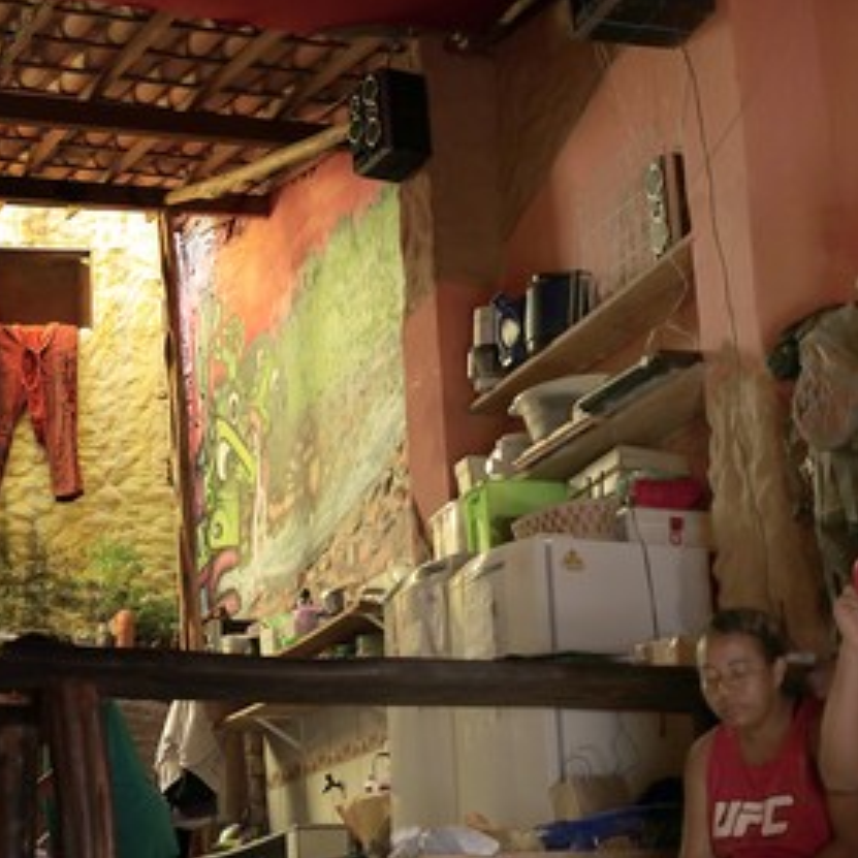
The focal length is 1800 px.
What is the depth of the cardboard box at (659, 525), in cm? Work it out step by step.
Endpoints: (621, 525), (710, 530)
True size ≈ 28.5 cm
Size in the image = √((710 − 621)² + (530 − 525)²) = 89 px
Depth = focal length × true size ÷ size in the image = 1800 × 28.5 ÷ 89 = 576.4 cm
